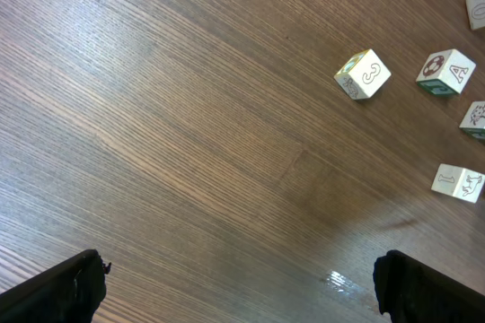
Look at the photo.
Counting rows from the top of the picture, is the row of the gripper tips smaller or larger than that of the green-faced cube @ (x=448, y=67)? The row number is larger for the gripper tips.
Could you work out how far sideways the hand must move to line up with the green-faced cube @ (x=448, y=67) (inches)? 7.4 in to the right or so.
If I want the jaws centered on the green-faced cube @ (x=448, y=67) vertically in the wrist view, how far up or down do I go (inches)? A correction of 1.3 in up.
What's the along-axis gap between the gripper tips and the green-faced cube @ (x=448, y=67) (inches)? The green-faced cube @ (x=448, y=67): 8.2 in.
